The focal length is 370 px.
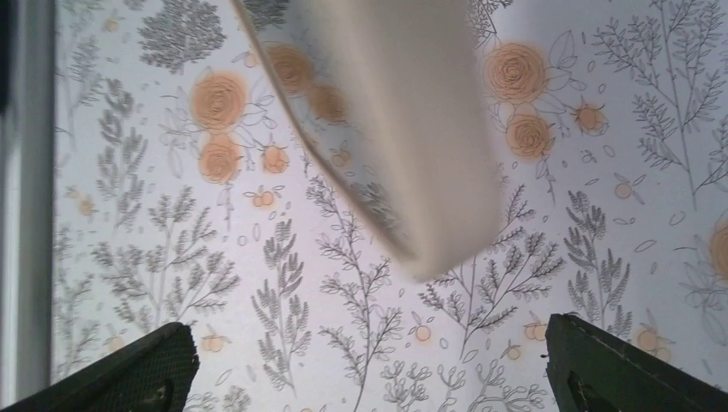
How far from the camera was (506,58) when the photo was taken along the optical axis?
9.17 inches

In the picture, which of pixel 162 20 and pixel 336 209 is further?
pixel 162 20

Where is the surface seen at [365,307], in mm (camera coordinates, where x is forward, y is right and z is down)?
(230, 0, 61)

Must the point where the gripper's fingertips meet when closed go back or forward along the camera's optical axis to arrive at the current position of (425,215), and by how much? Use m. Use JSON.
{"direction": "forward", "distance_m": 0.135}

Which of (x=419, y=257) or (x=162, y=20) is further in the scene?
(x=162, y=20)

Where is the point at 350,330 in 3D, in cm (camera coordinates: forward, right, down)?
(23.0, -0.9, 7.5)

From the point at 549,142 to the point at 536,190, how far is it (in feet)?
0.101

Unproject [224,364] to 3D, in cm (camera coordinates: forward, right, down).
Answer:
(23.6, -9.1, 10.0)

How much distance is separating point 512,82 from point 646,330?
168mm

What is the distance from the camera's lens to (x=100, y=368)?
6.9cm

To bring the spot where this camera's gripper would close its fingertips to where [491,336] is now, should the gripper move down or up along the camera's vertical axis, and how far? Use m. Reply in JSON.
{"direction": "down", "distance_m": 0.043}

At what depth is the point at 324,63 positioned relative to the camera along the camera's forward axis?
0.244 m

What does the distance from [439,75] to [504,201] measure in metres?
0.091

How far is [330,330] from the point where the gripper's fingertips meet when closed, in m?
0.144

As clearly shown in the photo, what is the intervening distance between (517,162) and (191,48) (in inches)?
9.15

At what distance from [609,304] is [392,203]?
0.466 feet

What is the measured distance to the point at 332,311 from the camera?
0.761 feet

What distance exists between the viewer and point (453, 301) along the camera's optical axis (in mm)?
225

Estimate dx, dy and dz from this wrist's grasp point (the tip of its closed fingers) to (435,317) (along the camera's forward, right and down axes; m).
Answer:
(0.130, 0.041, 0.032)

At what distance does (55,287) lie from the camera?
0.252m

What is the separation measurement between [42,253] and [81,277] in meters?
0.036

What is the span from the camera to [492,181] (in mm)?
228

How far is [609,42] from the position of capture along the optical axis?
0.228 m

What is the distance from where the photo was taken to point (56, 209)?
0.256 meters

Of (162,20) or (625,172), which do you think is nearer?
(625,172)
